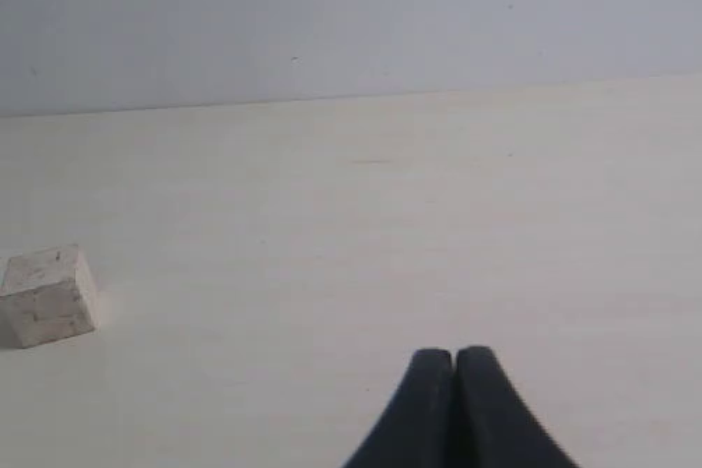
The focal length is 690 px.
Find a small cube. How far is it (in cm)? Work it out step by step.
Position in the image: (48, 296)
Endpoints: (47, 249), (47, 342)
Apparent size = 342 - 249 = 93 px
Actual size ~ 5.3 cm
Distance from the camera = focal length * actual size / apparent size = 690 * 5.3 / 93 = 39.3 cm
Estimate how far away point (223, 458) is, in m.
0.327
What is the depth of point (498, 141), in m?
0.591
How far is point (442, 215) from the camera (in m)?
0.494
